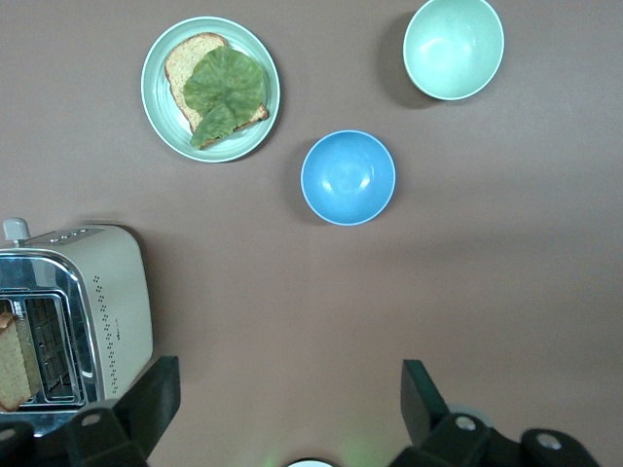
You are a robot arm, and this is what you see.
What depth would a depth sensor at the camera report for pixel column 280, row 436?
Somewhere near 69.1 cm.
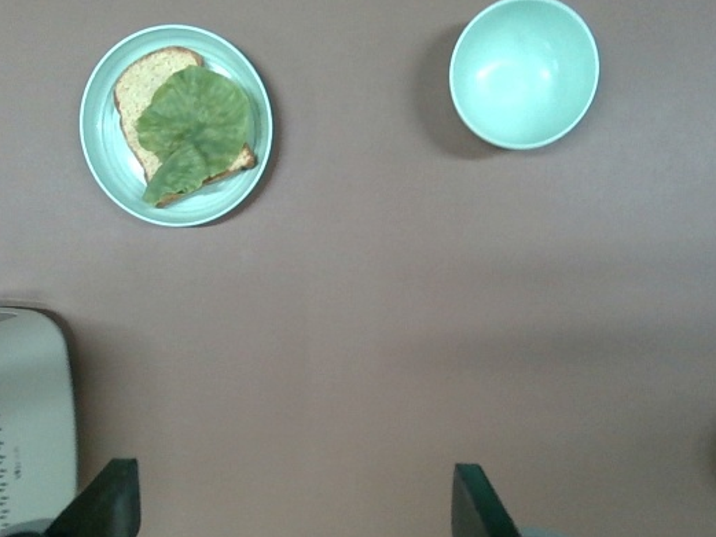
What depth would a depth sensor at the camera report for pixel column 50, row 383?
Somewhere near 52.6 cm.
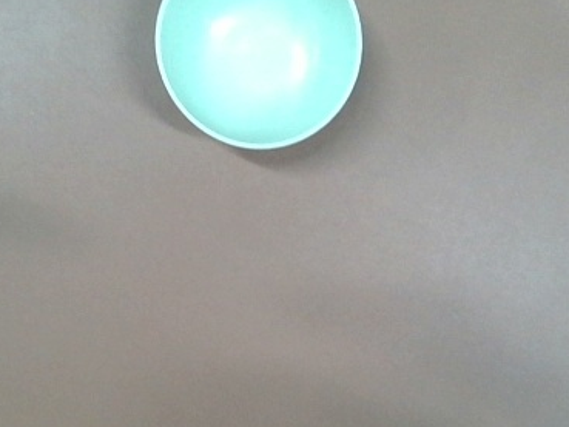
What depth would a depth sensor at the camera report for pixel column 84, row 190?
Somewhere near 44.6 cm.
